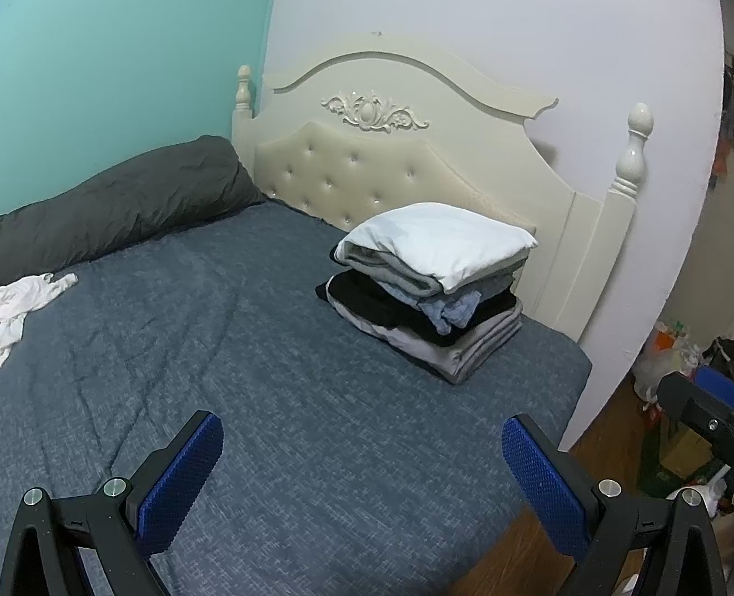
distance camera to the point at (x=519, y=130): 63.4 centimetres.
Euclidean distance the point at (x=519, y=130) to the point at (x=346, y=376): 63.3 centimetres.
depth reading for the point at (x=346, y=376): 57.5 centimetres.
